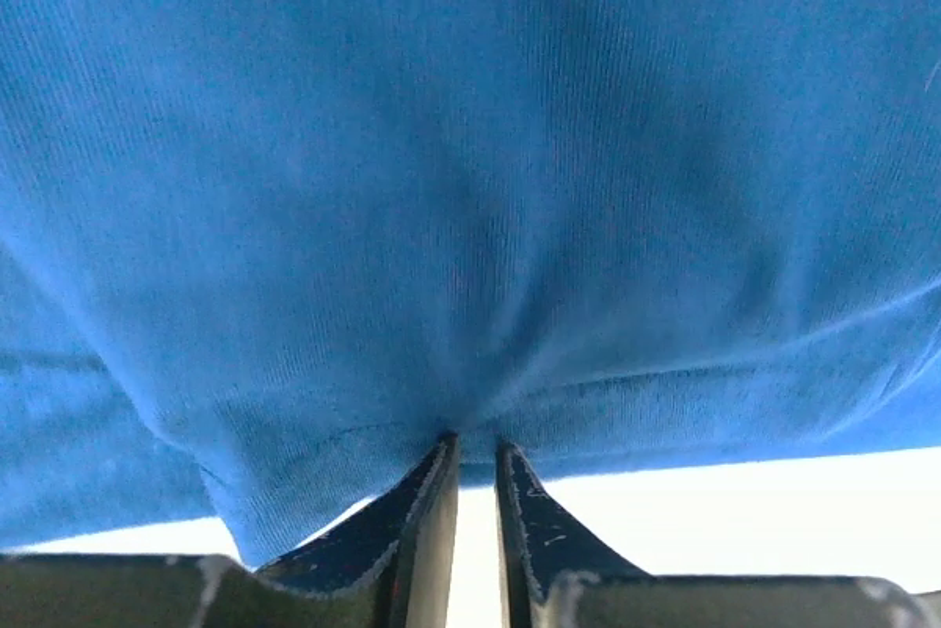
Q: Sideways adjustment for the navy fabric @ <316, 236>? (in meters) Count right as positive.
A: -0.025
